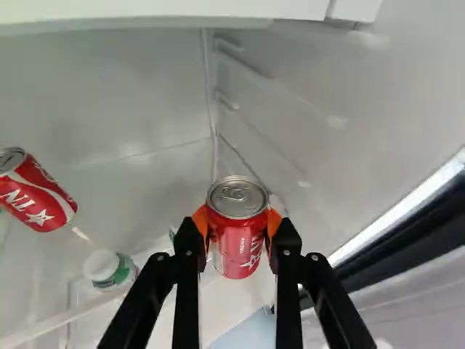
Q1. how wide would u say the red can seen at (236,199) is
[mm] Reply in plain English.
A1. The width across the red can seen at (236,199) works out to 45 mm.

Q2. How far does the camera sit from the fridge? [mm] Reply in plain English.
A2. The depth of the fridge is 162 mm.

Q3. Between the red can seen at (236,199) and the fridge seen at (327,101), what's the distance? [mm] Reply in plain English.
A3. The real-world distance between the red can seen at (236,199) and the fridge seen at (327,101) is approximately 126 mm.

